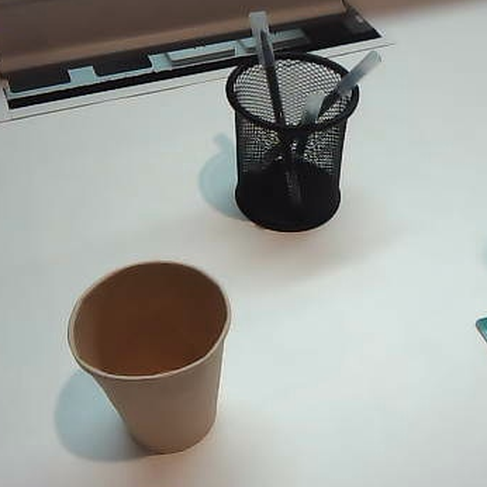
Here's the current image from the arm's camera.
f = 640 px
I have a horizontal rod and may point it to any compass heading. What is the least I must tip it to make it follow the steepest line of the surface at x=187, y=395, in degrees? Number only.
83
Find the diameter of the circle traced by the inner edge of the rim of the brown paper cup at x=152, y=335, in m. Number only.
0.069
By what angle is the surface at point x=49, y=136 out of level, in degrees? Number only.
0
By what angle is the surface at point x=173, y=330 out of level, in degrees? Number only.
84
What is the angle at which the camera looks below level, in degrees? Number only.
46
